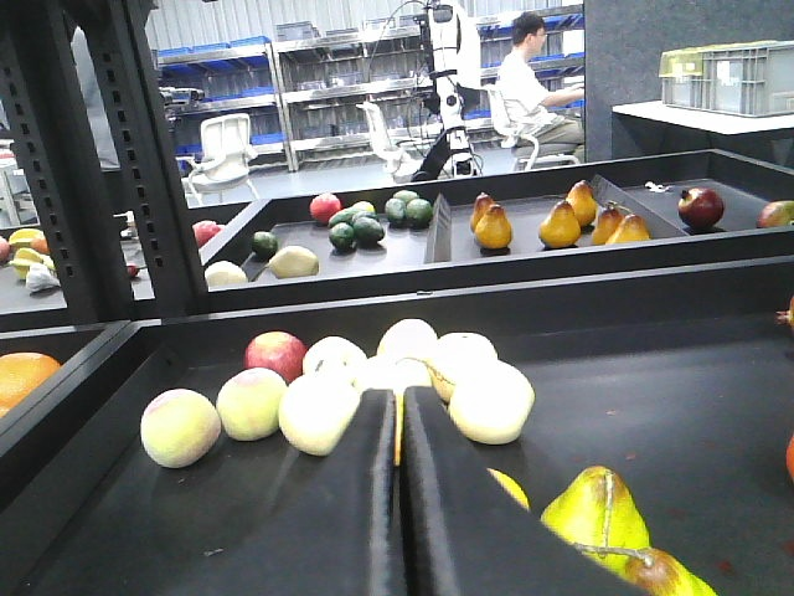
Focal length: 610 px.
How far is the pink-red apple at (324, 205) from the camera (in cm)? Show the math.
Real span: about 7.6 cm
Edges: (314, 217), (334, 195)
Span in pixels = sqrt((334 - 314)^2 + (217 - 195)^2) = 30 px
Depth = focal length * real span / span in pixels = 610 * 7.6 / 30 = 154.5 cm
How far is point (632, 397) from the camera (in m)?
0.66
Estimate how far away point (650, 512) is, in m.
0.50
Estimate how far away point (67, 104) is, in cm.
84.0
